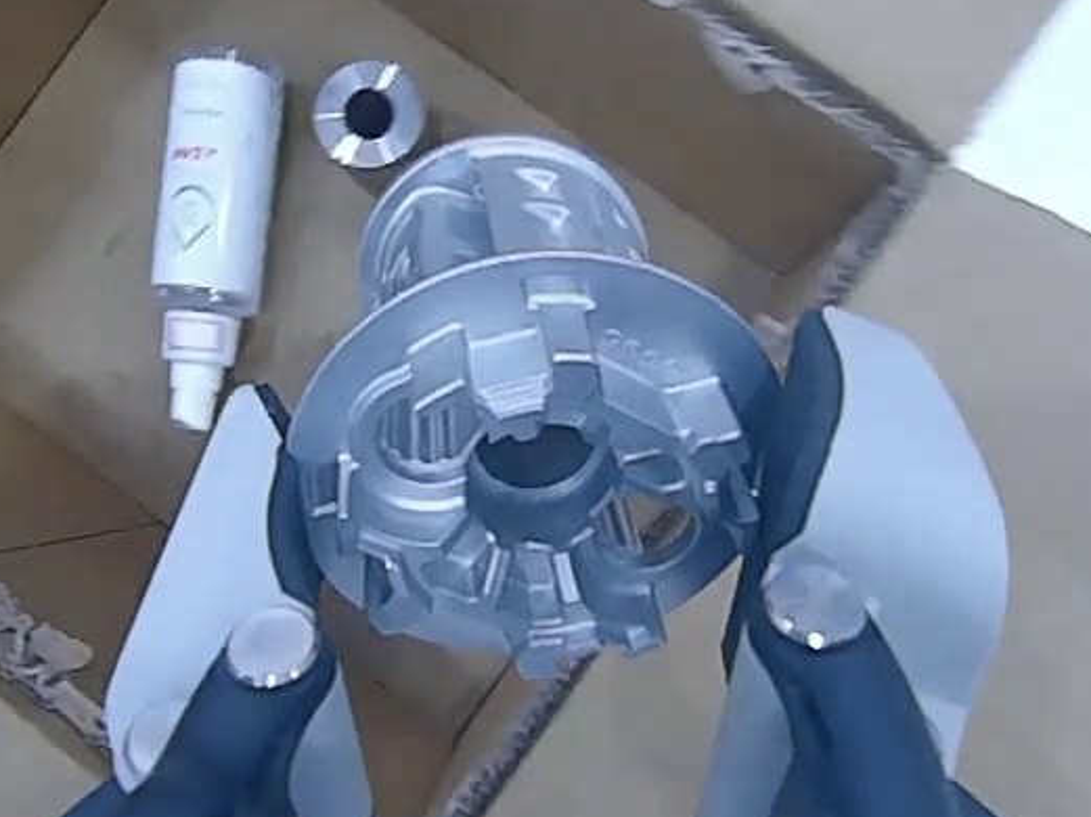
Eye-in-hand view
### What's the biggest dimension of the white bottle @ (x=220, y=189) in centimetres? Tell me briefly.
13.8 centimetres.

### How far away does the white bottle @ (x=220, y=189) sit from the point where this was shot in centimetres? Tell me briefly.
I'd say 37.0 centimetres.

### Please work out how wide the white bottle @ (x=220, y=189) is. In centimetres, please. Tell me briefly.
Approximately 4.0 centimetres.

